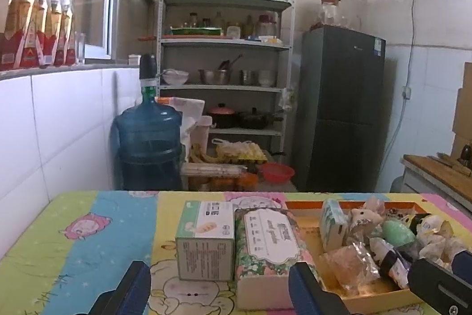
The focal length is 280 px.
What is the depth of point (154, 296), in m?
0.300
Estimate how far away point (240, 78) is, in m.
2.200
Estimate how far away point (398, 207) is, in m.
0.473
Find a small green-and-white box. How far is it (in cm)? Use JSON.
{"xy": [205, 228], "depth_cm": 31.7}
